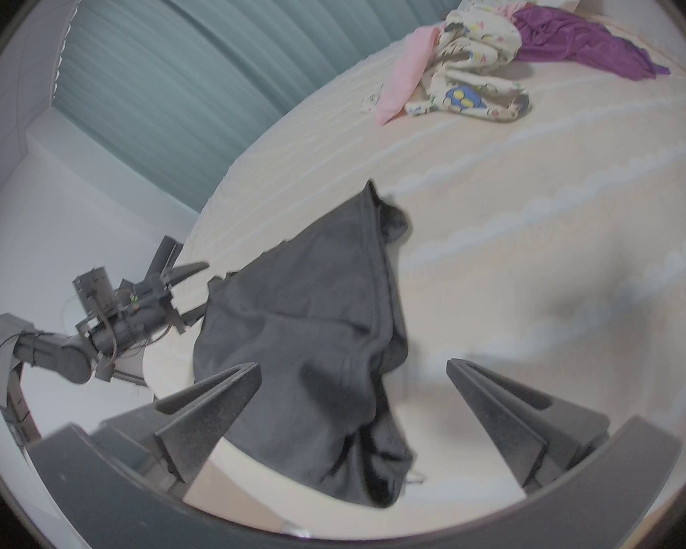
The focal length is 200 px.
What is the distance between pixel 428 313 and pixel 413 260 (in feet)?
0.136

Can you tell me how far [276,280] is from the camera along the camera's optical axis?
21.2 cm

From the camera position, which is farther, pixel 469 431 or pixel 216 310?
pixel 216 310

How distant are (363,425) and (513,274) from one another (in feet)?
0.425

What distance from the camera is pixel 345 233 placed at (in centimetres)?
17.2

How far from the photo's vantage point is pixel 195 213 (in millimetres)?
2107

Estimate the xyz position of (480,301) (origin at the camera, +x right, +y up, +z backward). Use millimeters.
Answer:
(82, -17, -108)

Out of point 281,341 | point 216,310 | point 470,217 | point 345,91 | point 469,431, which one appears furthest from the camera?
point 345,91

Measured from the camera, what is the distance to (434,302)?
0.125 metres

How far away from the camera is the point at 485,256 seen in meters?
0.115

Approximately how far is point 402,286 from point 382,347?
0.046 metres

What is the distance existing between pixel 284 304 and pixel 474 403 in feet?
0.557

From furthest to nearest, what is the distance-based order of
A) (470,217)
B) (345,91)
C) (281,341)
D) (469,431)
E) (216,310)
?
1. (345,91)
2. (216,310)
3. (281,341)
4. (470,217)
5. (469,431)

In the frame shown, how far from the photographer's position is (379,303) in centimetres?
14.0

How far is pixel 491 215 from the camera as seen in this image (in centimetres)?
12.0

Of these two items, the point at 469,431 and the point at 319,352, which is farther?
the point at 319,352

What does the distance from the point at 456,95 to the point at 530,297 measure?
0.225 metres

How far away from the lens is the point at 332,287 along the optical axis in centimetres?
16.8

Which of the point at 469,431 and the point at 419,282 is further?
the point at 419,282

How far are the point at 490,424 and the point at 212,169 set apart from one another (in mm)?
2355

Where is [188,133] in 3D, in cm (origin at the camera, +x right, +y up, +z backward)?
(-137.7, 121.7, -128.2)

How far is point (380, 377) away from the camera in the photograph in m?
0.125

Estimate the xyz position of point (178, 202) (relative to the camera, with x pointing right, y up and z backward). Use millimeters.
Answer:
(-1955, 821, -1933)
